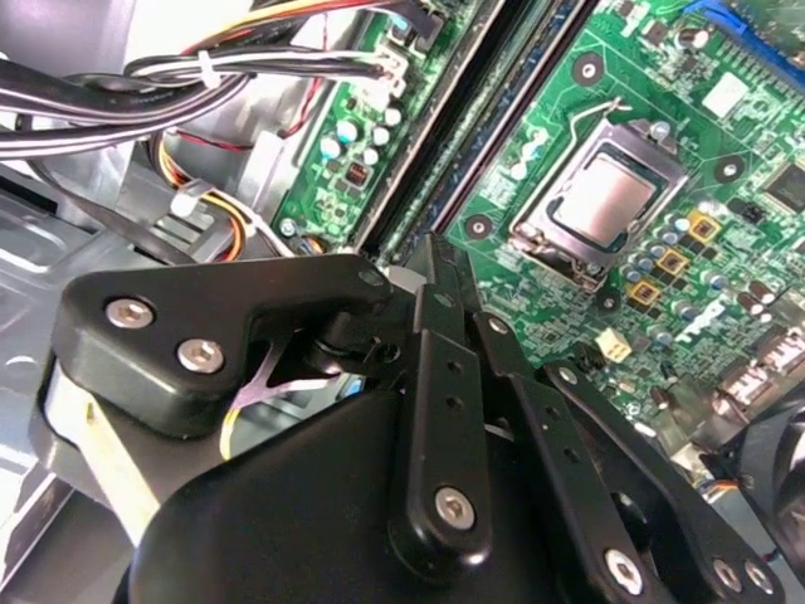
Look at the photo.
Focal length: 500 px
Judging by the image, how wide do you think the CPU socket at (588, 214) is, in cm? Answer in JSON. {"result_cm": 6.5}
